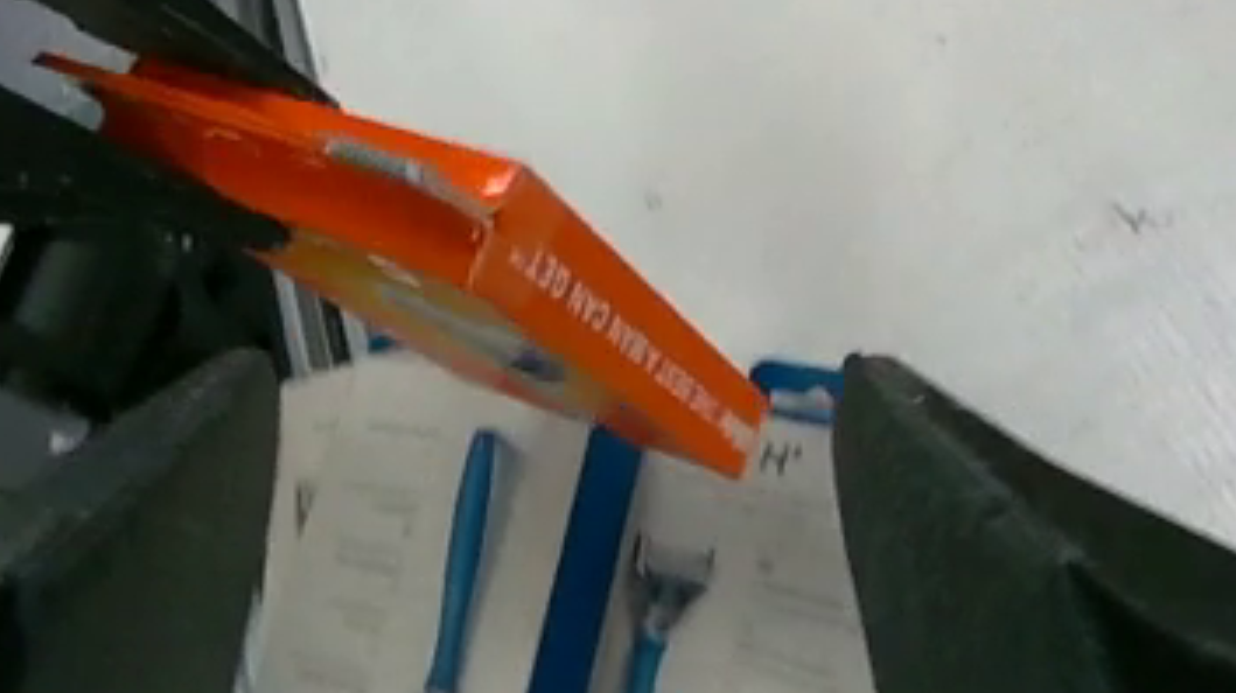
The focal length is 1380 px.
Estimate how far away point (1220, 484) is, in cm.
40.9
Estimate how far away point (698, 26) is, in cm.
59.9
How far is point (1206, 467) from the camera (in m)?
0.414
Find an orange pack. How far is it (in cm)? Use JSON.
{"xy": [442, 239], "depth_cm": 24.1}
